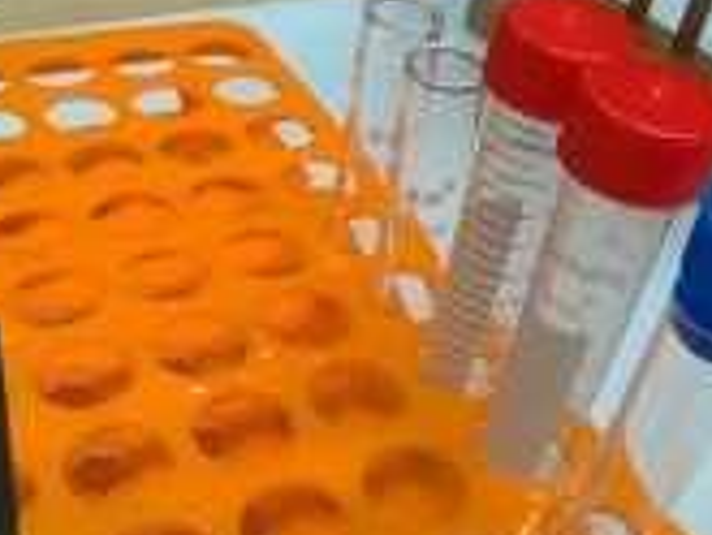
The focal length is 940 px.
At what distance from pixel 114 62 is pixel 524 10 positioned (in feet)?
0.52

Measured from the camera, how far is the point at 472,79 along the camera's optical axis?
0.551ft

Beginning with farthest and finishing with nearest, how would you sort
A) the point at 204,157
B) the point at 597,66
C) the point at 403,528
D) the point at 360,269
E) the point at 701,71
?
the point at 701,71 > the point at 204,157 > the point at 360,269 > the point at 403,528 > the point at 597,66

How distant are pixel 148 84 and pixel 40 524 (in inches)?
5.58

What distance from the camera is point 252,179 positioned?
0.739 ft

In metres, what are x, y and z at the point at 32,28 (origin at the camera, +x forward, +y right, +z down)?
(0.417, -0.141, -0.104)

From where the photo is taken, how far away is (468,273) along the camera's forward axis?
16.3cm

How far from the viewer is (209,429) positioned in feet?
0.55

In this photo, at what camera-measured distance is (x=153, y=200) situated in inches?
8.53

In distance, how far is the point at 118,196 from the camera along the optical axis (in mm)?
216

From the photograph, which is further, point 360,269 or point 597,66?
point 360,269

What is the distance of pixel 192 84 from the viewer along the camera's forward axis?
0.26 m

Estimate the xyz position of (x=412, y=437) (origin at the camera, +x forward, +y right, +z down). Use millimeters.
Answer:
(166, 10, 31)

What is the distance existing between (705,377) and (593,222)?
2.6cm

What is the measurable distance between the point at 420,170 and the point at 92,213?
0.260 ft

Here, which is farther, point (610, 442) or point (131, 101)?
point (131, 101)

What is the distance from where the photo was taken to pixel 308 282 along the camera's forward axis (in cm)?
19.8
